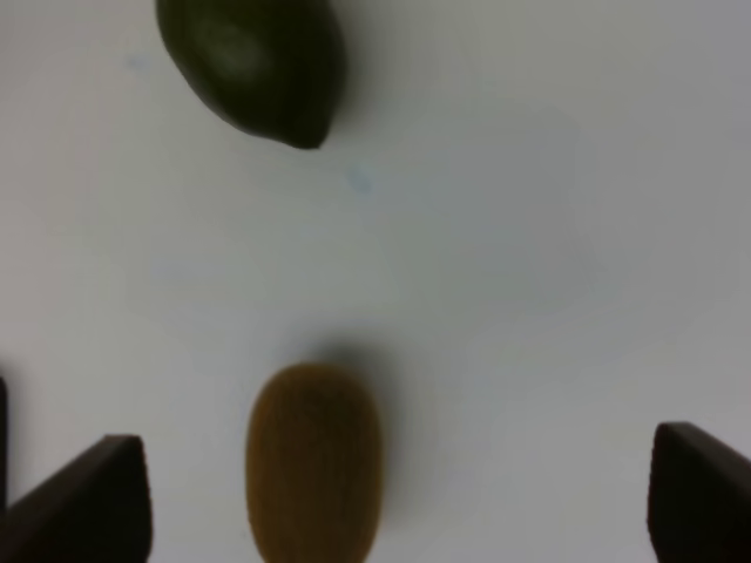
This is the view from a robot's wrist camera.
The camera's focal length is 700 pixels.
Q: To get the green fruit seen at (x=262, y=61) out of the picture by the shortest sideways route, do I slide it right or left?
A: left
Q: Suppose the wrist-camera picture is spun 180 degrees. Of the green fruit seen at (x=262, y=61) or the brown kiwi, which ends up closer to the image's top?
A: the brown kiwi
Q: Suppose another picture is butted against this photo's left edge. Is the green fruit seen at (x=262, y=61) nearer that shared border than the opposite edge?
A: yes
